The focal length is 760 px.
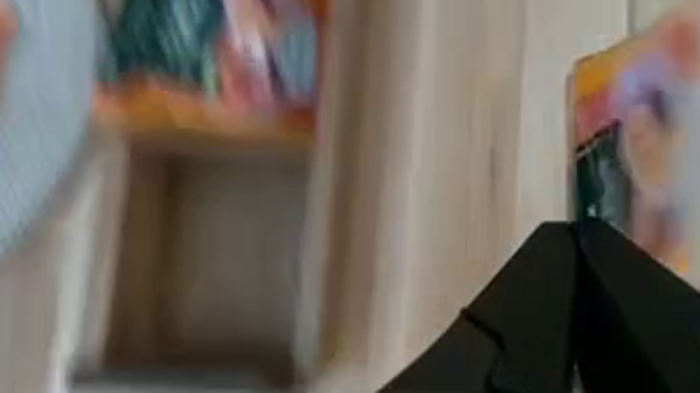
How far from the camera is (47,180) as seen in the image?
1.057 ft

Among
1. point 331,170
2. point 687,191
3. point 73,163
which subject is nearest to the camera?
point 331,170

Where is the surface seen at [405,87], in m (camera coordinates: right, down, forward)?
(0.023, -0.045, 0.312)

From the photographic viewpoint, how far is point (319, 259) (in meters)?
0.264

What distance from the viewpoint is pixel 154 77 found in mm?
273

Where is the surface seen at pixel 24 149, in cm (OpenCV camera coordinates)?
(-12.4, -1.9, 32.4)

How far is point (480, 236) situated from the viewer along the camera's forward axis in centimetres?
30.3

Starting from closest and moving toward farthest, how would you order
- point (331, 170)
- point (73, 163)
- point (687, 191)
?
point (331, 170), point (687, 191), point (73, 163)

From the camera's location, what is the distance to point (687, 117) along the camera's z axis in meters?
0.294

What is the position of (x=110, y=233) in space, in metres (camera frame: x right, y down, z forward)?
(-0.078, 0.012, 0.275)

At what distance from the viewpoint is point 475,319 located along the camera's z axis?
75mm

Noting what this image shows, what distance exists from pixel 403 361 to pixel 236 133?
109 millimetres

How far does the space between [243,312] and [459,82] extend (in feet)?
0.406

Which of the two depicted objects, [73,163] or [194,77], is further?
[73,163]

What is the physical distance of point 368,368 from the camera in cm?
30.7

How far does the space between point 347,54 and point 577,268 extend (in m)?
0.205

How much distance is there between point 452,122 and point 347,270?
7.3 cm

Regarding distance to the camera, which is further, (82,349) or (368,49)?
(368,49)

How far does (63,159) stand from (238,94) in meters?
0.083

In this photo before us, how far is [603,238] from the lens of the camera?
0.094 metres

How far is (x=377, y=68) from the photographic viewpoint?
0.314m

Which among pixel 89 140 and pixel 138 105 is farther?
pixel 89 140

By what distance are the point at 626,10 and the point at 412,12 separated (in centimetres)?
9.1
